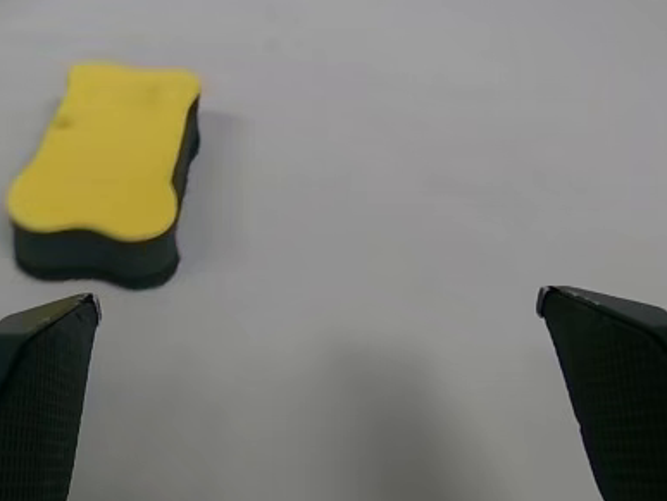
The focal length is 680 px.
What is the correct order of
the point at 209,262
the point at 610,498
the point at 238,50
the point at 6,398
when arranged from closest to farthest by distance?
the point at 6,398, the point at 610,498, the point at 209,262, the point at 238,50

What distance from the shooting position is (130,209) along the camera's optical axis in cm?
15.0

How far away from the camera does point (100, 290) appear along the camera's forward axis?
5.95 inches

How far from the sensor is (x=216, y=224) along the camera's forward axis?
17.0 cm

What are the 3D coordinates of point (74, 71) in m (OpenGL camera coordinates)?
(-0.071, 0.050, -0.181)

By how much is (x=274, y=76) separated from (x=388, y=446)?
0.441 ft

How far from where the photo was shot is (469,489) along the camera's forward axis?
0.131 metres

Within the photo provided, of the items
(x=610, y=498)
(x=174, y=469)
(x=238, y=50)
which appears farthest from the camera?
(x=238, y=50)

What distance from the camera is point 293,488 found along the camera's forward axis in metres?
0.126

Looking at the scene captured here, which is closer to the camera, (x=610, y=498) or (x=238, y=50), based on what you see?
(x=610, y=498)

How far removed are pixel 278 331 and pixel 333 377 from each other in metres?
0.016

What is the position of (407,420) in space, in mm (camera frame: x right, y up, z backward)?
(15, -35, -141)

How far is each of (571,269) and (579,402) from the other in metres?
0.096

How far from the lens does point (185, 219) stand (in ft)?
0.556

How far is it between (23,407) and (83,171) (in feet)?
0.319

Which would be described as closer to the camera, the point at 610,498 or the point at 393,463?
the point at 610,498

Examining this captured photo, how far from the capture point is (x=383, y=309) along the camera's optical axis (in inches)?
6.38

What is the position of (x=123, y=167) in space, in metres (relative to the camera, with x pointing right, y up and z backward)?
(-0.051, 0.020, -0.159)

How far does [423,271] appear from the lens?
0.571ft

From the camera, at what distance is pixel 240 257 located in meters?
0.164

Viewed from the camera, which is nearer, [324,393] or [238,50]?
[324,393]

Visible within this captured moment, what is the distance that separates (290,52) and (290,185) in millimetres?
74

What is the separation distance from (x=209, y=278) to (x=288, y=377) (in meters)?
0.032
